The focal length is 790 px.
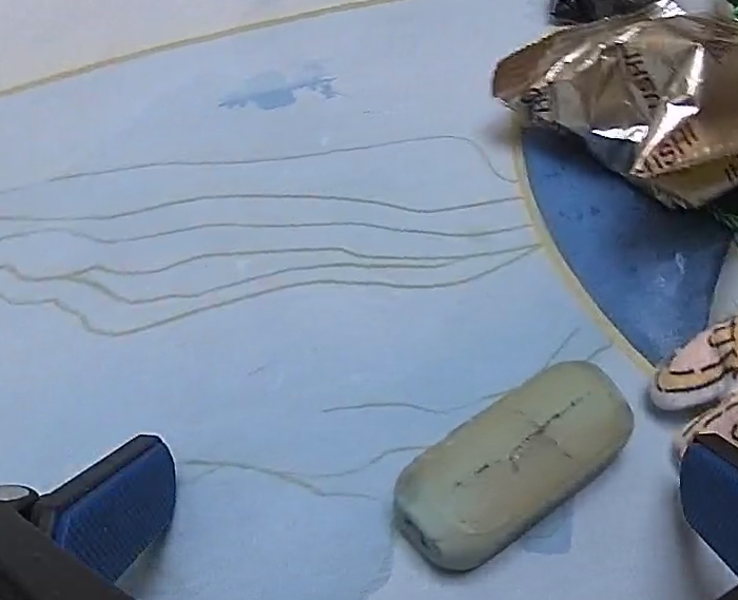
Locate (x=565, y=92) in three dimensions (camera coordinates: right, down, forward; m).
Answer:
(0.053, -0.056, 0.204)

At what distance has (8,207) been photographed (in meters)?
0.21

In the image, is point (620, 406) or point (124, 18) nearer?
point (620, 406)

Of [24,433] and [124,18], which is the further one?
[124,18]

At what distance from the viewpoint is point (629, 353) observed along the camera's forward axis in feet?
0.59

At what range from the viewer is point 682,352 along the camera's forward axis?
0.547ft

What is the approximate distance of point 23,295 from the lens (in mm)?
191

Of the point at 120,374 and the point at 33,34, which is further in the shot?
the point at 33,34

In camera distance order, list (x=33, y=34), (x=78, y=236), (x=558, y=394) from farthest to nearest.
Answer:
1. (x=33, y=34)
2. (x=78, y=236)
3. (x=558, y=394)

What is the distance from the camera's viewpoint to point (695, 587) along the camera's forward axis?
14.4cm

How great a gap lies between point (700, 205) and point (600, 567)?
0.10 metres

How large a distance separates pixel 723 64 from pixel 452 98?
0.285 ft

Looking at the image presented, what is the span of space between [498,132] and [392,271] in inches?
2.51

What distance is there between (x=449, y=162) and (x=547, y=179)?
2.8 centimetres

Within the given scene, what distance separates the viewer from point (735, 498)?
114 millimetres

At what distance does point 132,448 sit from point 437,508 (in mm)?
56

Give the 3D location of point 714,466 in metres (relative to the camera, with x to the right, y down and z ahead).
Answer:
(0.058, 0.029, 0.123)

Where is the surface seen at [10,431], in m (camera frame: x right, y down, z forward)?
(-0.083, 0.031, 0.167)

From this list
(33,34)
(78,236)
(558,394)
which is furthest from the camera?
(33,34)

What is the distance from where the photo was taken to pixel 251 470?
0.16 m

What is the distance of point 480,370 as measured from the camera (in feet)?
0.59

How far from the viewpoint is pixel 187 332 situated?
18.4 cm

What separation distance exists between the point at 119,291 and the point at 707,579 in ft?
0.50
